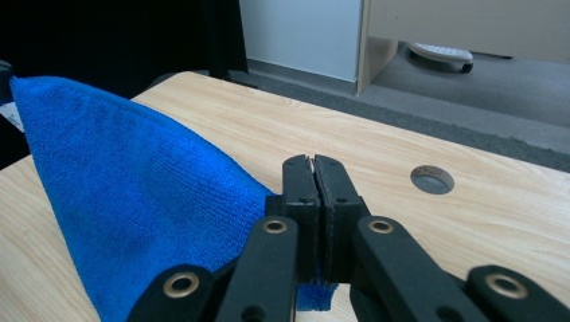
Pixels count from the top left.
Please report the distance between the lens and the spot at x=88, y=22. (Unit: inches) 50.3 in from the camera.
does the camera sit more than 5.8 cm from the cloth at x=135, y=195 Yep.
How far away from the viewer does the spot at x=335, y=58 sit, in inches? 61.2 in from the camera.
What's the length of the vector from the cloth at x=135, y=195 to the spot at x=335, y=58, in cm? Just about 156.2 cm.
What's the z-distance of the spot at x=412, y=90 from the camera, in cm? Roughly 157.6 cm from the viewpoint.
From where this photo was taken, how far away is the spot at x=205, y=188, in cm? Its depth is about 11.4 cm.
